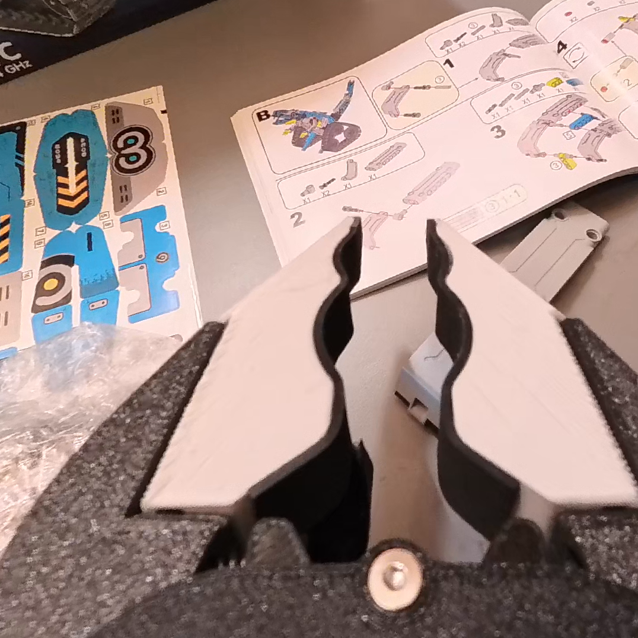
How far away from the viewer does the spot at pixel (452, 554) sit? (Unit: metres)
0.159
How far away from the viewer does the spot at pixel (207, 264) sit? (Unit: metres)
0.221
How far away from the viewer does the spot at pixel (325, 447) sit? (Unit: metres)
0.073
